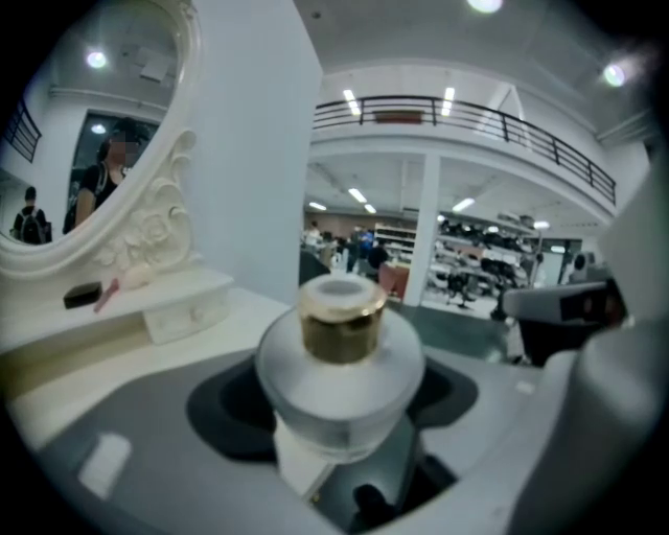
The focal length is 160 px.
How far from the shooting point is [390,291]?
2.573 meters

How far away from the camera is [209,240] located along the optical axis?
363 mm

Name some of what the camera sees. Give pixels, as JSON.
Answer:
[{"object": "small bottle", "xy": [340, 359]}]

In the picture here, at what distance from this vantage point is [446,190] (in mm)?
3022

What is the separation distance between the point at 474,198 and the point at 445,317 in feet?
9.998

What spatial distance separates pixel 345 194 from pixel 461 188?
2766 millimetres

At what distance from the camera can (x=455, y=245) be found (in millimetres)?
2073

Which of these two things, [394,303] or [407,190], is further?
[407,190]

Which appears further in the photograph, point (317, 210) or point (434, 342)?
point (317, 210)

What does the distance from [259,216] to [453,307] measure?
10.383 ft

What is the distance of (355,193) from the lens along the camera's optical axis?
3784 millimetres

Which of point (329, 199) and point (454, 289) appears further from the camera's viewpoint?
point (329, 199)

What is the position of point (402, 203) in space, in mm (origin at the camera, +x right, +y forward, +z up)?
(1833, 3876, 1735)

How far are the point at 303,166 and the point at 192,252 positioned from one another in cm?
63.3

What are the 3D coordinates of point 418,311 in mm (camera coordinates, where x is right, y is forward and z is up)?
(1244, 2134, -661)

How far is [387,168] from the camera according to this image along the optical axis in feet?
9.165

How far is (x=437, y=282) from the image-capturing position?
7.178ft

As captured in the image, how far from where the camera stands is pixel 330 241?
432.1 centimetres
